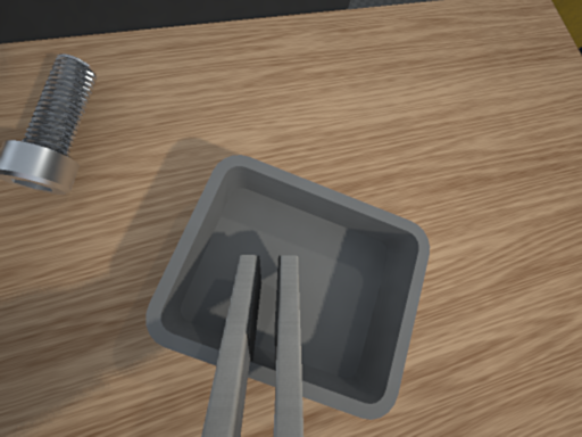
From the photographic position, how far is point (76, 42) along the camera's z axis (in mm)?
179

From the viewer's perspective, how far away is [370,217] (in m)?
0.142

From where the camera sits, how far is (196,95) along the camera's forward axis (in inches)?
7.18

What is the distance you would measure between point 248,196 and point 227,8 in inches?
20.96

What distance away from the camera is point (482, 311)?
175 millimetres

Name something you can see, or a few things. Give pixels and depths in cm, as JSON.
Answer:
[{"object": "tray", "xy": [338, 282], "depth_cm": 16.4}, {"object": "bolt", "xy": [51, 131], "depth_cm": 14.2}]

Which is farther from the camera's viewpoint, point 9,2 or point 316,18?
point 9,2

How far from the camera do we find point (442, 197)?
190mm

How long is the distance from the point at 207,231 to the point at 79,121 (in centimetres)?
9.9

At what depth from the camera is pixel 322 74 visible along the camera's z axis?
0.200 metres

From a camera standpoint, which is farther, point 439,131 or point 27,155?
point 439,131

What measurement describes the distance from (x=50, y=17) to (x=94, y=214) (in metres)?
0.532

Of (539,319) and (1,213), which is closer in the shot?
(1,213)

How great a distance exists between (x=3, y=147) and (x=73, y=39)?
0.318 ft

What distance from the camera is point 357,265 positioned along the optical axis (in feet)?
0.551

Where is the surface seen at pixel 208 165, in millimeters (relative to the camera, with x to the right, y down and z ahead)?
(-52, -33, 173)

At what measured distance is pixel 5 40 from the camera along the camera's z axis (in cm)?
47.1

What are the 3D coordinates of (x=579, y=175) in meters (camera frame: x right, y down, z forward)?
(0.221, -0.033, 0.210)
